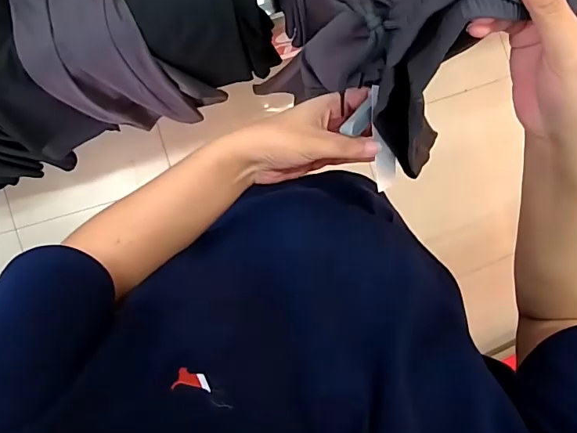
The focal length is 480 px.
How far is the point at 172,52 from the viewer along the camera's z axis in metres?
0.641

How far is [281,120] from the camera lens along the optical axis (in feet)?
1.328

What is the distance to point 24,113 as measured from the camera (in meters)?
0.652

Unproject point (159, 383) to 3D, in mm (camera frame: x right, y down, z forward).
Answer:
(-71, 98, 258)

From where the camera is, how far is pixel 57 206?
1.371 meters

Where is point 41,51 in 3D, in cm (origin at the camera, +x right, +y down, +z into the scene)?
(-34.9, -21.8, 58.4)

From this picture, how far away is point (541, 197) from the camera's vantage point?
0.963 ft

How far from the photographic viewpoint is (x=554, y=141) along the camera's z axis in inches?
9.69

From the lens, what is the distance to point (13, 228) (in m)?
1.403

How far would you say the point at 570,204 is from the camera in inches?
10.87

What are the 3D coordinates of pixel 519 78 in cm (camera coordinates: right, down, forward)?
(13.6, -7.5, 25.0)

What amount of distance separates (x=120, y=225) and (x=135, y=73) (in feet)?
1.080

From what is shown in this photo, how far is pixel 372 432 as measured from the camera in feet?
0.826
